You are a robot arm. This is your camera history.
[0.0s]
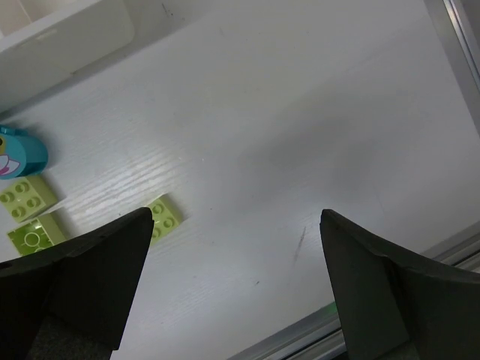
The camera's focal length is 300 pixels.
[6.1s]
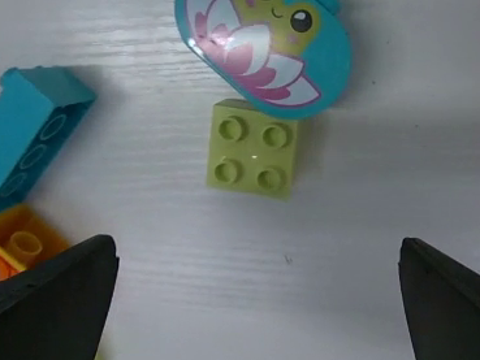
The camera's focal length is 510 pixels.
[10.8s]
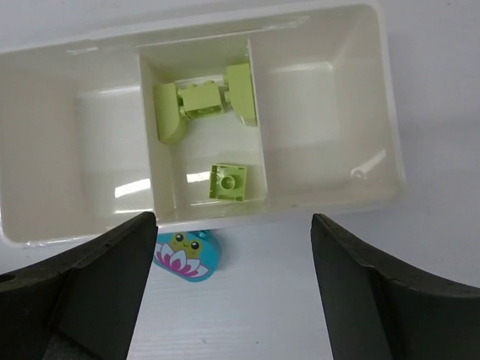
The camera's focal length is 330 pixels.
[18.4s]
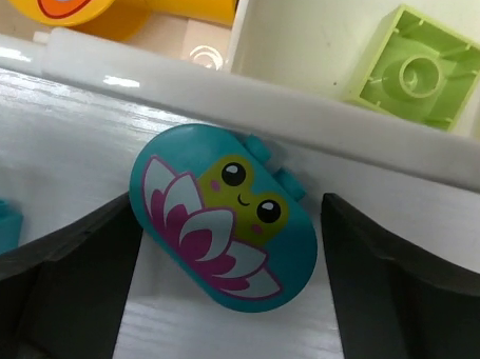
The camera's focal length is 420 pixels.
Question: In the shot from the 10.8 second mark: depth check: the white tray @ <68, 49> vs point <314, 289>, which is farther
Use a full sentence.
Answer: Between the white tray @ <68, 49> and point <314, 289>, the more distant from the lens is point <314, 289>.

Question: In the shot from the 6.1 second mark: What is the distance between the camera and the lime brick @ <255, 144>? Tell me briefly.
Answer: The lime brick @ <255, 144> is at a depth of 184mm.

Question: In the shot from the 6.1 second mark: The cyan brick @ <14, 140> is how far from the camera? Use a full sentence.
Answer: Judging by eye, the cyan brick @ <14, 140> is 191mm from the camera.

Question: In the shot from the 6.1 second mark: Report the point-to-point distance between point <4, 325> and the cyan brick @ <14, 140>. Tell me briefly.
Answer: Between point <4, 325> and the cyan brick @ <14, 140>, the distance is 114mm.

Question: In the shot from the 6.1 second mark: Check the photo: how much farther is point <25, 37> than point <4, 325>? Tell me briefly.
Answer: The range offset of point <25, 37> beyond point <4, 325> is 121mm.

